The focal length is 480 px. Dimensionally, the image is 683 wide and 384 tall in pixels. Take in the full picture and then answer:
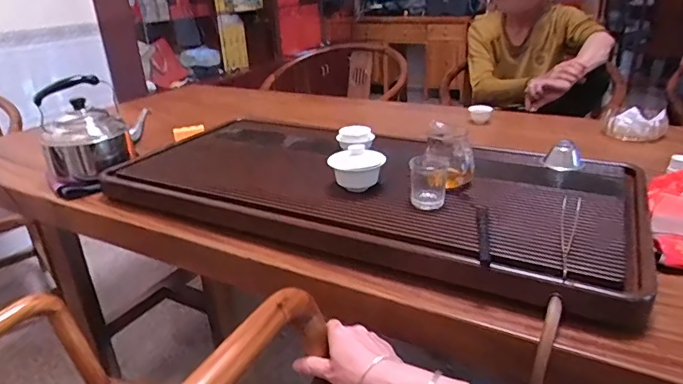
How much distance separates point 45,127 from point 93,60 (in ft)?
5.15

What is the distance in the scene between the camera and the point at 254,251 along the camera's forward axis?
2.285ft

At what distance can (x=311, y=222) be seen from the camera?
671 mm

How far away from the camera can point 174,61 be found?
8.352 feet

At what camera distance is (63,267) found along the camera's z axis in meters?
1.23

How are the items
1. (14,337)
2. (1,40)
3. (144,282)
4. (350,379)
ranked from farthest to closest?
(1,40)
(144,282)
(14,337)
(350,379)

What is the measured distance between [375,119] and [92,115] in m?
0.73

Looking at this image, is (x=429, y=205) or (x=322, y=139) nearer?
(x=429, y=205)

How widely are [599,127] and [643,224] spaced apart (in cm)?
54.3

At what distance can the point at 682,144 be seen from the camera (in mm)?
1008

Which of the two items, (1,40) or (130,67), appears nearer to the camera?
(1,40)

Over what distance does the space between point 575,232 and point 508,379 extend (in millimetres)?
220

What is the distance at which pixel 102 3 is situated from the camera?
2228mm

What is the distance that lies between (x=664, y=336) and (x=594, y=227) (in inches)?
6.60

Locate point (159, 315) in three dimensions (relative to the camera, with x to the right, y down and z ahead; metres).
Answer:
(-0.631, 0.428, 1.657)

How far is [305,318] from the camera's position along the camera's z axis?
1.708ft

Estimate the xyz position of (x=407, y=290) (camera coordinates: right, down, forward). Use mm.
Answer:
(83, 122, 593)

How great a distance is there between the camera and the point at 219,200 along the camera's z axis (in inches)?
29.70

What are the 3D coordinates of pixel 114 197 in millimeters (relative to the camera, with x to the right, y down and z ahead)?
(-403, 9, 849)

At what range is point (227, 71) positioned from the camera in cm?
275.8

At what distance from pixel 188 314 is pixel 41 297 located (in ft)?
2.87

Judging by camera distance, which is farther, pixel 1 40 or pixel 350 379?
pixel 1 40

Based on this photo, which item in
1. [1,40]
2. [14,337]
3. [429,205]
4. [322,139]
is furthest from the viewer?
[1,40]
